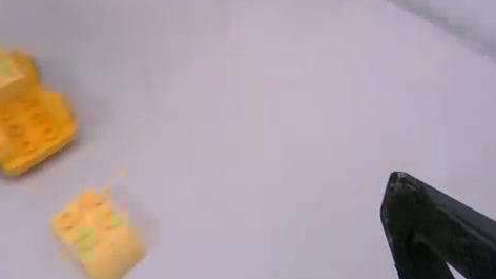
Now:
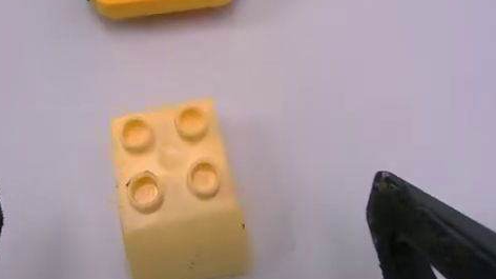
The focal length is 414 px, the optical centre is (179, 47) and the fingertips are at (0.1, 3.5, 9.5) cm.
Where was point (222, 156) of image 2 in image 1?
[113, 206]
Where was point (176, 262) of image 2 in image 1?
[112, 266]
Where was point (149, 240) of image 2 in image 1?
[98, 260]
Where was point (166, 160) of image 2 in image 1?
[88, 222]
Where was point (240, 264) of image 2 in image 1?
[140, 251]
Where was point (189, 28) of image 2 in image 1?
[60, 160]
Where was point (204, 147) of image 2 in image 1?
[104, 206]
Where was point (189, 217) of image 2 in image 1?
[111, 239]
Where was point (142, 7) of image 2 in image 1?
[34, 161]
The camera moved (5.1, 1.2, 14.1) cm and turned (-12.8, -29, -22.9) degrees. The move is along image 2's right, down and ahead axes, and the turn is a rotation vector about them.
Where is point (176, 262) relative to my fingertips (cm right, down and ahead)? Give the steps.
Same point in image 1: (112, 266)
Lens distortion: small
With the camera's turn undone = (112, 266) rotated by (12.8, 29, 22.9) degrees = (261, 161)
Parallax in y = 161 - 262 = -101 px
Pixels from centre = 161 - 47 = 114 px
Depth = (focal length * move down - pixels from centre * move ahead) / parallax = (414 * 1.2 - 114 * 14.1) / (-101) = (496.8 - 1607.4) / (-101) = -1110.6 / (-101) = 11.0 cm
Right of the camera = (x - centre x) * depth / focal length = (176 - 179) * 11.0 / 414 = -0.1 cm
Down from the camera = (y - centre y) * depth / focal length = (262 - 47) * 11.0 / 414 = 5.7 cm
Offset = (right, down, depth) - fingertips = (-0.1, 5.7, 11.0) - (0.1, 3.5, 9.5) = (-0.2, 2.2, 1.5) cm
Between the fingers? no
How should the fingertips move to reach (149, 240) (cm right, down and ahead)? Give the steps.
Same point in image 1: (98, 260)
Lens distortion: small
With the camera's turn undone = (98, 260) rotated by (12.8, 29, 22.9) degrees = (252, 150)
Parallax in x = 252 - 149 = 103 px
Pixels from centre = 252 - 179 = 73 px
Depth = (focal length * move right - pixels from centre * move ahead) / parallax = (414 * 5.1 - 73 * 14.1) / 103 = (2111.4 - 1029.3) / 103 = 1082.1 / 103 = 10.5 cm
Right of the camera = (x - centre x) * depth / focal length = (149 - 179) * 10.5 / 414 = -0.8 cm
Down from the camera = (y - centre y) * depth / focal length = (240 - 47) * 10.5 / 414 = 4.9 cm
Offset = (right, down, depth) - fingertips = (-0.8, 4.9, 10.5) - (0.1, 3.5, 9.5) = (-0.9, 1.4, 1.0) cm
Between the fingers? maybe
